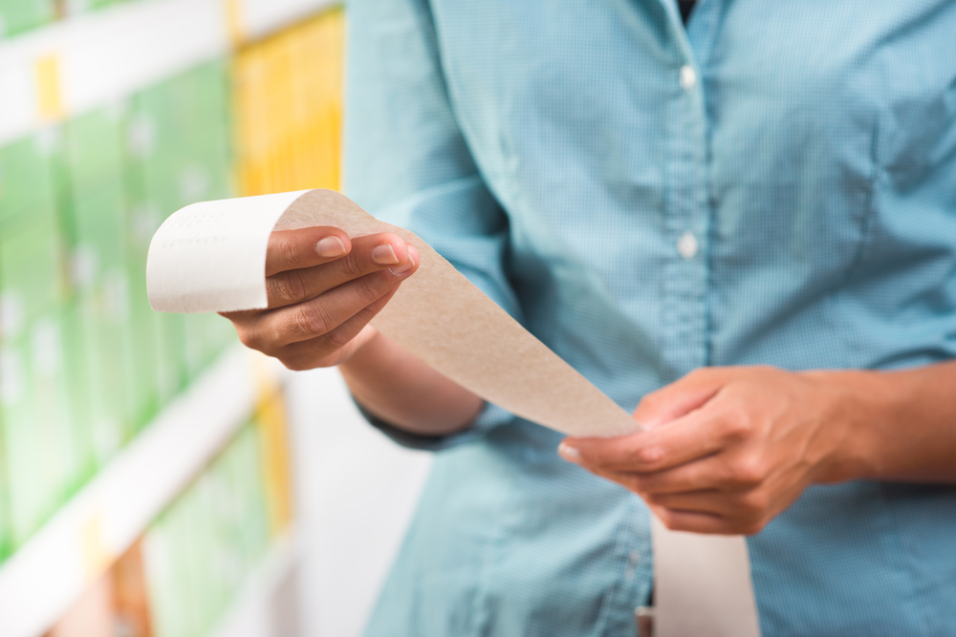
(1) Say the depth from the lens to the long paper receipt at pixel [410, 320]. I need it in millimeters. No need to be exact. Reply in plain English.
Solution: From where the picture was taken, the long paper receipt at pixel [410, 320] is about 790 millimetres away.
